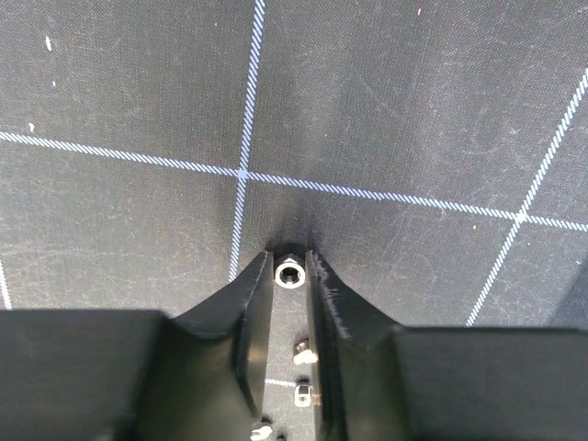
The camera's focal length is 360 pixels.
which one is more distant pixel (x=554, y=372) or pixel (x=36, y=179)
pixel (x=36, y=179)

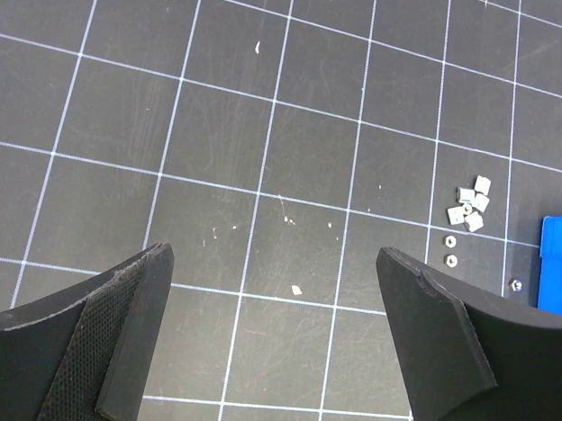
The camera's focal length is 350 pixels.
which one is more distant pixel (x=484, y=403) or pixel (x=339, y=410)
pixel (x=339, y=410)

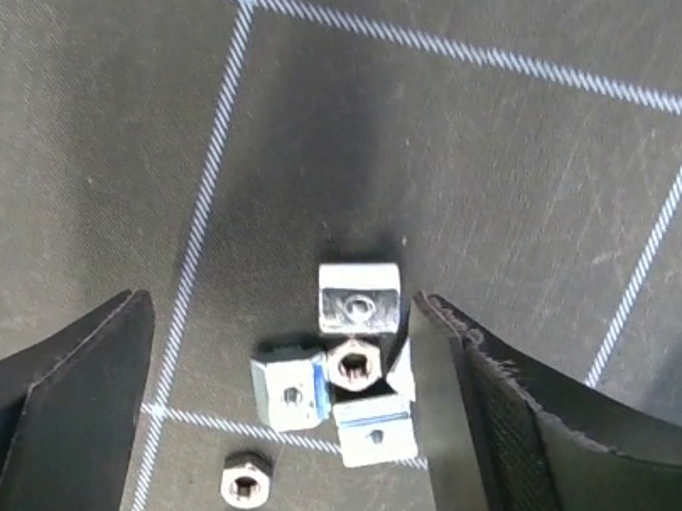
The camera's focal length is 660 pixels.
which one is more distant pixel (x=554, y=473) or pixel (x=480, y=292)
pixel (x=480, y=292)

